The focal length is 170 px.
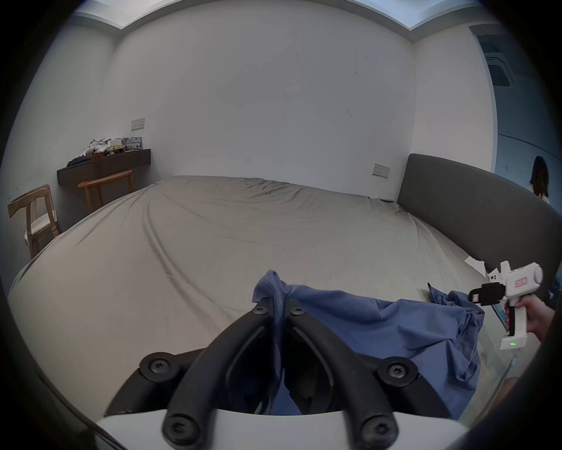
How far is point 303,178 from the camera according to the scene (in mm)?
1249

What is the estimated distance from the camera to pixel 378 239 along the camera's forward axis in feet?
1.917

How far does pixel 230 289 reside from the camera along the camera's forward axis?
0.969 ft

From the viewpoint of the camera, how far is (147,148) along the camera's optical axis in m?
1.045

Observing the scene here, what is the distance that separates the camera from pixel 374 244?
54.0cm

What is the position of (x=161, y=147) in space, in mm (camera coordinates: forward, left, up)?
(1060, 1003, 659)

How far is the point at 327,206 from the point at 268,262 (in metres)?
0.587

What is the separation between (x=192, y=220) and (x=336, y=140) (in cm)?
113.4

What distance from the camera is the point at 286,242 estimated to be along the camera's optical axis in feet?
1.585

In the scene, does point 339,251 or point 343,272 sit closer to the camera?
point 343,272

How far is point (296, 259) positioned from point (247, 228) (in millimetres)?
199

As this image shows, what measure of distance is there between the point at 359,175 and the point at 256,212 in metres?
1.014

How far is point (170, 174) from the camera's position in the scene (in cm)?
117.0

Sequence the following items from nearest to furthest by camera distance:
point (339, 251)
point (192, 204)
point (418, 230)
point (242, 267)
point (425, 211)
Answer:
1. point (242, 267)
2. point (339, 251)
3. point (192, 204)
4. point (418, 230)
5. point (425, 211)

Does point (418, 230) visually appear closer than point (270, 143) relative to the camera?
Yes

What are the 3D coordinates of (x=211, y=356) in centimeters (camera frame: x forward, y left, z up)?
(4.8, 2.7, -5.0)

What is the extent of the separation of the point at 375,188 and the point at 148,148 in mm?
2029

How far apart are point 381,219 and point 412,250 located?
0.314 meters

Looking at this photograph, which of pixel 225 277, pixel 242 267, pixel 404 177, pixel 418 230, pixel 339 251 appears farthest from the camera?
pixel 404 177

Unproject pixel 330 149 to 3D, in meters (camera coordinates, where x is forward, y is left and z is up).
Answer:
(1.154, -0.370, 0.583)

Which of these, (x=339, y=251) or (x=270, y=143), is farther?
(x=270, y=143)

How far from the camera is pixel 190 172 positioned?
46.42 inches

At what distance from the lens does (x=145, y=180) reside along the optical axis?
3.817 feet
